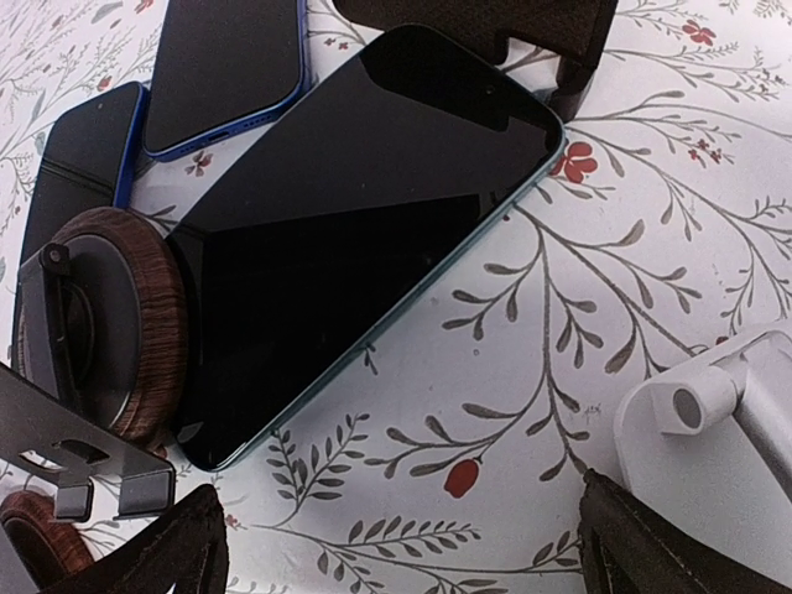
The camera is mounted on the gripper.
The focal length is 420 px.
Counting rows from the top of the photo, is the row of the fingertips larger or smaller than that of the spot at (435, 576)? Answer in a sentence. The row number is smaller for the fingertips.
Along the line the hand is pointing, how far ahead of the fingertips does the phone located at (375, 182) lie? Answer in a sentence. Along the tool axis, the phone located at (375, 182) sits beyond the tool tip by 0.052m.
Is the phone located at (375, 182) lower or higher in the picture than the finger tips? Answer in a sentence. In the picture, the phone located at (375, 182) appears higher than the finger tips.
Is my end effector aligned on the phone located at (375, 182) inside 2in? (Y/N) N.
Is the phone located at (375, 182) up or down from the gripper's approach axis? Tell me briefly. The gripper should go up.
